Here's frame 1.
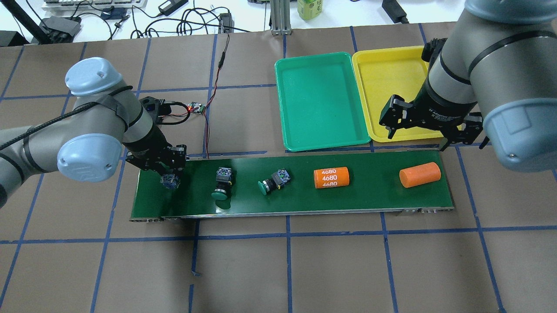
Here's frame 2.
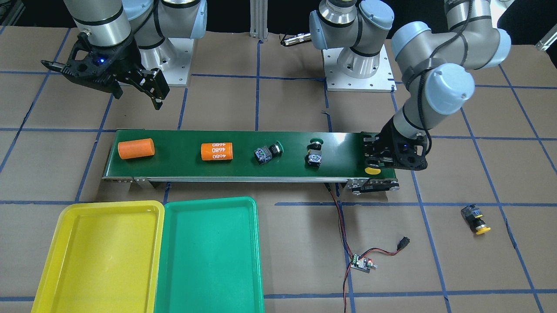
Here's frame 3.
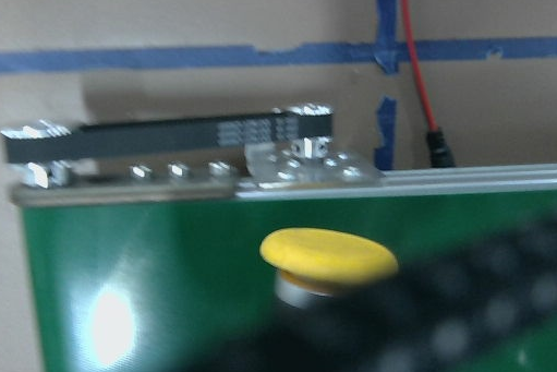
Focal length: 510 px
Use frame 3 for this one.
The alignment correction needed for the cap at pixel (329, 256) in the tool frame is 0.8 cm to the right and 3.6 cm up.
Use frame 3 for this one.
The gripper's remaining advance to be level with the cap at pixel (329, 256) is 0.5 cm.
